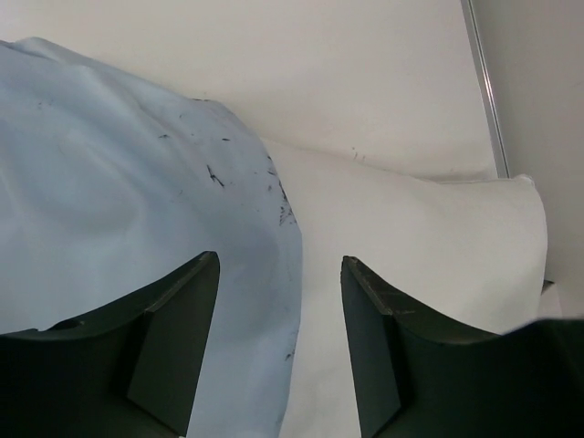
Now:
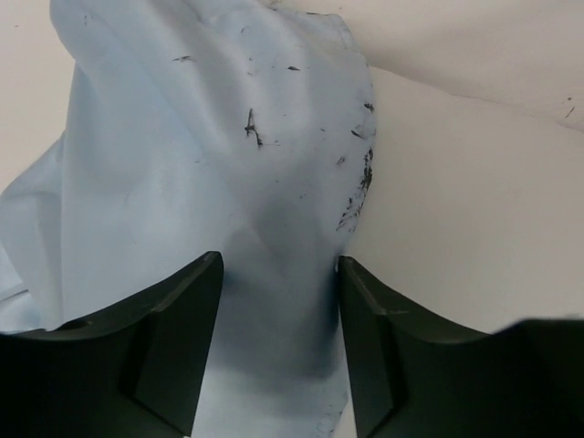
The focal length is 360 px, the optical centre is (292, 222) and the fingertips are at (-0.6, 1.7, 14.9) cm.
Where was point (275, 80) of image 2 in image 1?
[216, 147]
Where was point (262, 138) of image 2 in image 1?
[222, 181]
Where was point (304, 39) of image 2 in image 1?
[222, 123]
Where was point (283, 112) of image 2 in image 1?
[229, 165]
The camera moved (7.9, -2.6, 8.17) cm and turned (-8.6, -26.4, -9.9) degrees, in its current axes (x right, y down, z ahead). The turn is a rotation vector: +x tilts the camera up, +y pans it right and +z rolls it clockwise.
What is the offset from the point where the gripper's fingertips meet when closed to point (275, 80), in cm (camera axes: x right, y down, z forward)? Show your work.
In image 1: (216, 147)
Lens distortion: small
With the camera's turn undone = (216, 147) rotated by (8.6, 26.4, 9.9) degrees = (405, 88)
Disparity in x = 405 - 275 = 130 px
Pixels from centre = 405 - 292 = 113 px
Depth = (focal length · move right - pixels from centre · move ahead) / disparity = (360 · 7.9 - 113 · 8.17) / 130 = (2844 - 923.21) / 130 = 1920.79 / 130 = 14.8 cm
Right of the camera = (x - centre x) · depth / focal length = (275 - 292) · 14.8 / 360 = -0.7 cm
Down from the camera = (y - centre y) · depth / focal length = (80 - 222) · 14.8 / 360 = -5.8 cm
From the fingertips = (right, down, depth) - fingertips = (-0.7, -5.8, 14.8) - (-0.6, 1.7, 14.9) = (-0.1, -7.5, -0.1) cm
Between the fingers? no
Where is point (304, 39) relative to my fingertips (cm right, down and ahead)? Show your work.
In image 1: (222, 123)
Lens distortion: small
With the camera's turn undone = (222, 123) rotated by (8.6, 26.4, 9.9) degrees = (417, 61)
Disparity in x = 417 - 304 = 113 px
Pixels from centre = 417 - 292 = 125 px
Depth = (focal length · move right - pixels from centre · move ahead) / disparity = (360 · 7.9 - 125 · 8.17) / 113 = (2844 - 1021.25) / 113 = 1822.75 / 113 = 16.1 cm
Right of the camera = (x - centre x) · depth / focal length = (304 - 292) · 16.1 / 360 = 0.5 cm
Down from the camera = (y - centre y) · depth / focal length = (39 - 222) · 16.1 / 360 = -8.2 cm
From the fingertips = (right, down, depth) - fingertips = (0.5, -8.2, 16.1) - (-0.6, 1.7, 14.9) = (1.1, -9.9, 1.2) cm
Between the fingers? no
